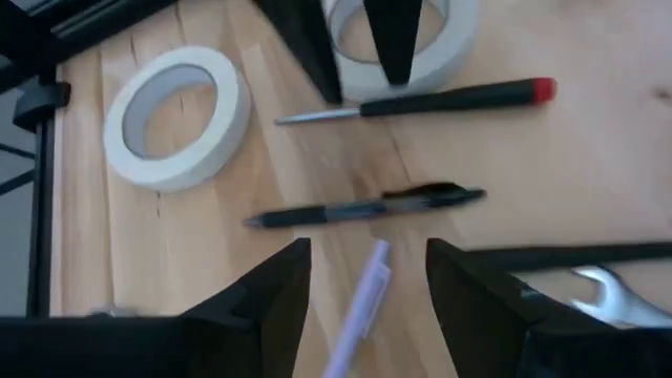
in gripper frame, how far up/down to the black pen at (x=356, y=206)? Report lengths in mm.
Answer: You'd move 22mm down.
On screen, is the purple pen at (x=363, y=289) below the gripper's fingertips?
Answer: Yes.
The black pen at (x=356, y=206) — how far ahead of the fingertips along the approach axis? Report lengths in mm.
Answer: About 86mm along the axis.
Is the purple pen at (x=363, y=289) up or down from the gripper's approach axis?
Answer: You'd move down.
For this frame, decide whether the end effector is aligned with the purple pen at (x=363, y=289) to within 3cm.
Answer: No
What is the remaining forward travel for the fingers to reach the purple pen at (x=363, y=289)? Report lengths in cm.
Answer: Roughly 5.5cm.
